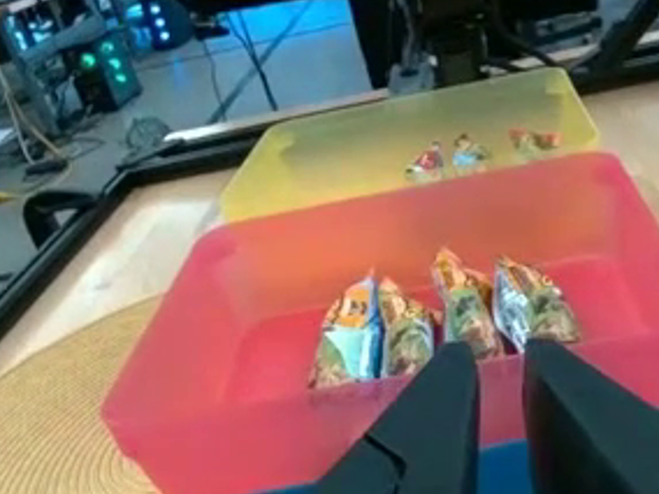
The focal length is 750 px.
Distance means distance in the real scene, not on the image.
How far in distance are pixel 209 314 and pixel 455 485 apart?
40.2cm

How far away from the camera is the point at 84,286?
0.659m

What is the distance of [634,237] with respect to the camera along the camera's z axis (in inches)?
14.91

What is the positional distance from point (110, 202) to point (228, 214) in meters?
0.319

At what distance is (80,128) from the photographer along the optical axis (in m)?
4.669

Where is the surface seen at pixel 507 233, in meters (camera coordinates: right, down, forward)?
(0.112, -0.009, 0.460)

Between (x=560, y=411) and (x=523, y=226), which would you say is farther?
(x=523, y=226)

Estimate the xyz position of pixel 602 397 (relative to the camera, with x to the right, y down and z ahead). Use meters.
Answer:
(0.030, 0.017, 0.081)

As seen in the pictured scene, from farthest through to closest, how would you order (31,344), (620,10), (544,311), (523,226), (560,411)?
(620,10), (31,344), (523,226), (544,311), (560,411)

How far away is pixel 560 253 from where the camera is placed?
1.513 feet

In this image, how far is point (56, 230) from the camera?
2.467 feet

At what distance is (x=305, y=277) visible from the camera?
19.46 inches

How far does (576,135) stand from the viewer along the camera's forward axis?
0.513m

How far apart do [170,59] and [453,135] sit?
4.938m

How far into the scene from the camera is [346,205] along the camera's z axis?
18.31 inches

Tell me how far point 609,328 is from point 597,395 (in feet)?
1.112

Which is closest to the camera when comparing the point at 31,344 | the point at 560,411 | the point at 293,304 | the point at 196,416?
the point at 560,411

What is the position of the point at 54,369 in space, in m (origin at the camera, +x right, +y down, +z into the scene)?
(-0.183, 0.083, 0.534)

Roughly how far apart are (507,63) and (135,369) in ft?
1.798

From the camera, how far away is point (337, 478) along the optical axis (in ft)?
0.216

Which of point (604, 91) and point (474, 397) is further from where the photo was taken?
point (604, 91)

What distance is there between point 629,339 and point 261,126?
0.660 m
